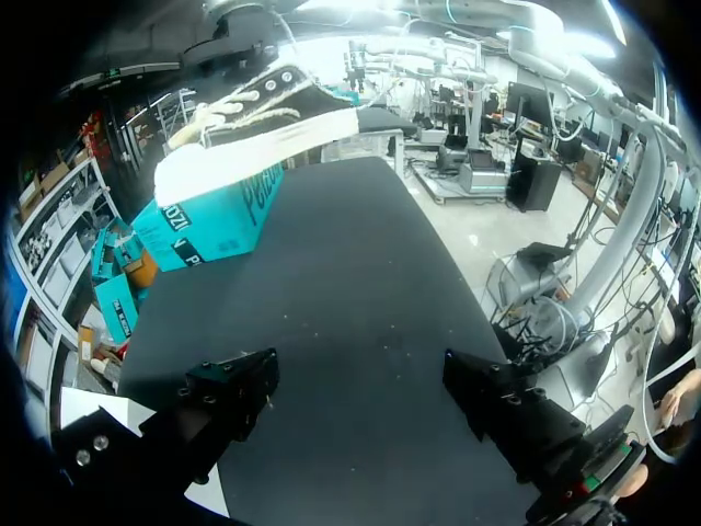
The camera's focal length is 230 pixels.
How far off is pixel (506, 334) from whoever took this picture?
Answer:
88.3 centimetres.
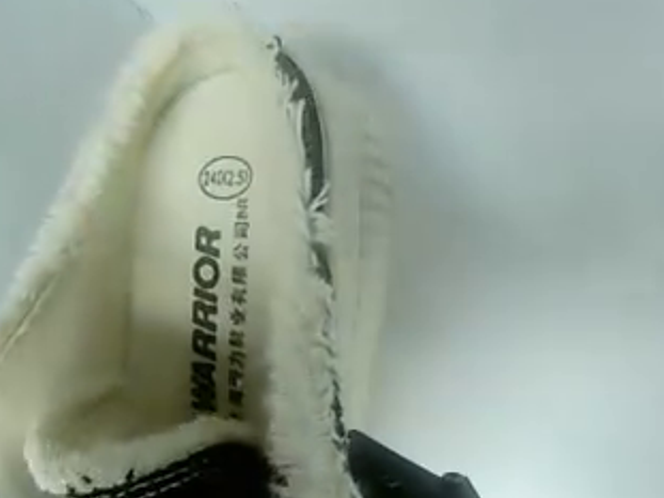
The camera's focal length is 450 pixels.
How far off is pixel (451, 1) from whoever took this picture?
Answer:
17.0 centimetres.
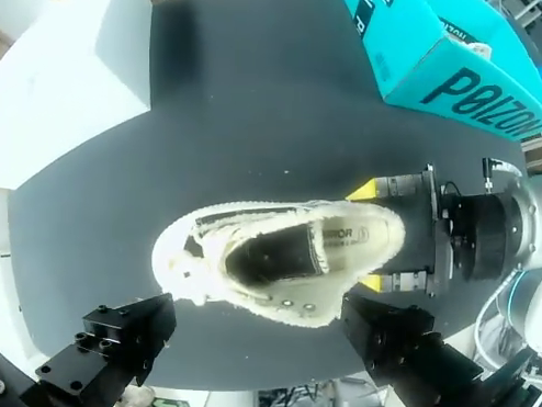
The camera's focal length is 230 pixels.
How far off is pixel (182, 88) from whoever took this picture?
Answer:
27.2 centimetres.
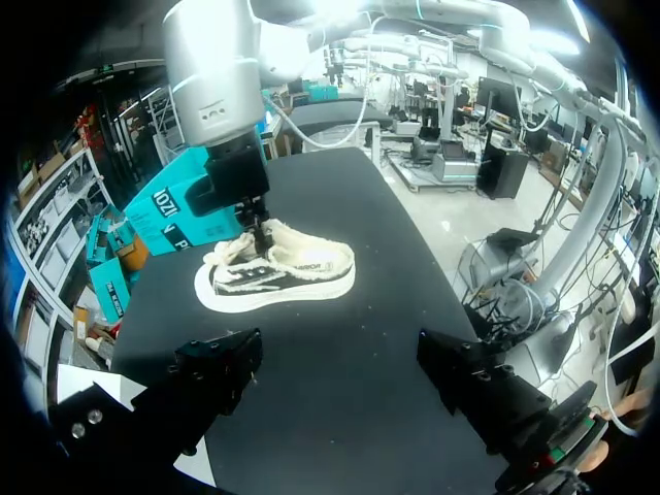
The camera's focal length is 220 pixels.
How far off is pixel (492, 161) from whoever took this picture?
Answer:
154.2 centimetres.
